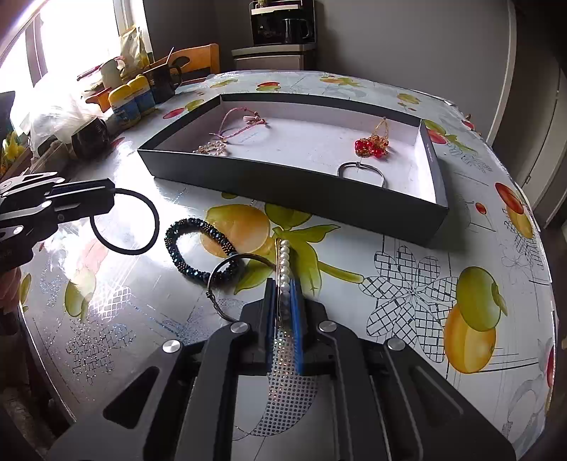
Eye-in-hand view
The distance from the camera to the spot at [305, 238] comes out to 0.15 m.
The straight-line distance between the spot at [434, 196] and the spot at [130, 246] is 0.26 m.
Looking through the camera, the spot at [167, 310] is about 0.13 m away.
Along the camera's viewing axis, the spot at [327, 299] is 0.13 m out.
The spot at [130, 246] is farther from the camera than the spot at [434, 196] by 0.03 m.
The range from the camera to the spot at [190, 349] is 0.07 m.
